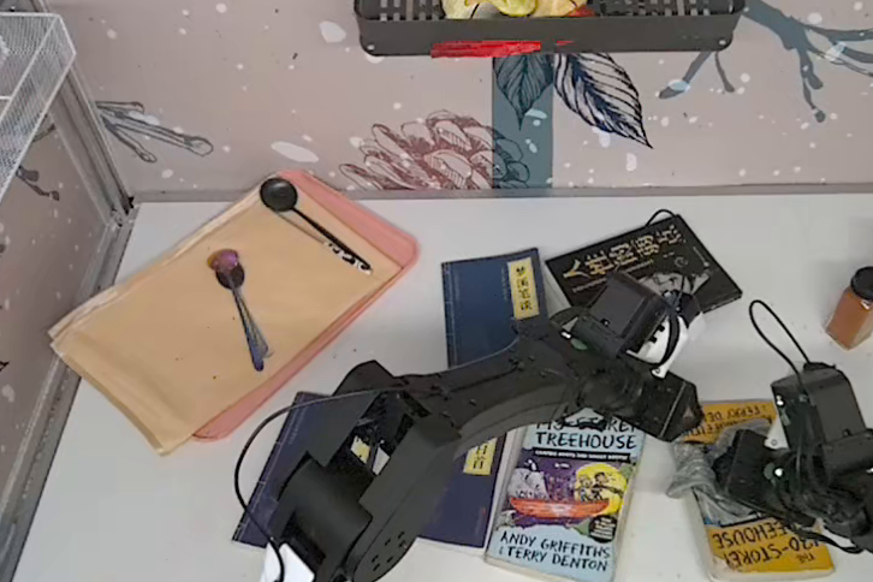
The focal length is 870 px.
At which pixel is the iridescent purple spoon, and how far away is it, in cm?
(229, 268), 113.6 cm
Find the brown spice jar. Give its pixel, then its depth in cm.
(856, 312), 101.7 cm
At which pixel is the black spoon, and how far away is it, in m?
(279, 195), 1.214 m
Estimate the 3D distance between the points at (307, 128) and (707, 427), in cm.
66.1
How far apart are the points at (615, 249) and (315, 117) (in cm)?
44.7
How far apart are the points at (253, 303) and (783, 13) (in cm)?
75.9
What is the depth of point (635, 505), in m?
0.92
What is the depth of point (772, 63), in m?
1.15
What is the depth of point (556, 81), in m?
1.17
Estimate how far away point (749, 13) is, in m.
1.10
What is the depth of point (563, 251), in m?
1.14
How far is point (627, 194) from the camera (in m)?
1.26
